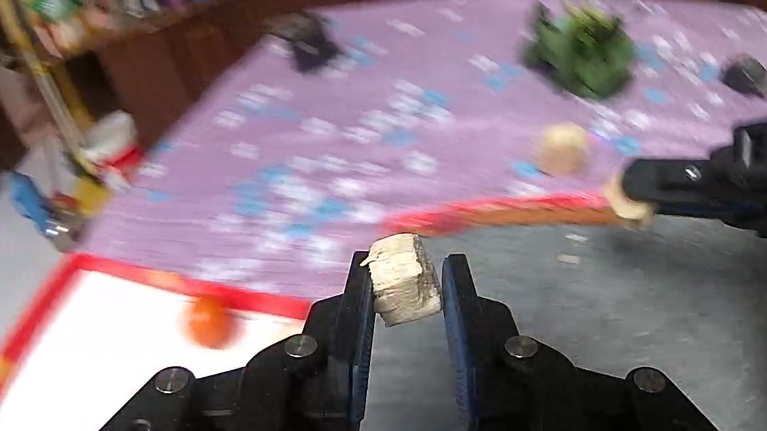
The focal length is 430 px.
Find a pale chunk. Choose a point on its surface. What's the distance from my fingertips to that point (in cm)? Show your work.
Where the fingertips would meet: pixel (406, 278), depth ≈ 13.1 cm
Pale chunk: pixel (402, 290), depth ≈ 10.7 cm
Forward = object depth − fingertip depth = 10.7 − 13.1 = -2.4 cm
Right of the fingertips ≈ -0.1 cm
Down from the fingertips ≈ -0.3 cm
Total distance = √(forward² + right² + down²) = √((-2.4)² + (-0.1)² + (-0.3)²) = 2.4 cm
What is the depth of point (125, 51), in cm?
133.6
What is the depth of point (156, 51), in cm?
132.9
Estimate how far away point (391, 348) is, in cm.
21.8
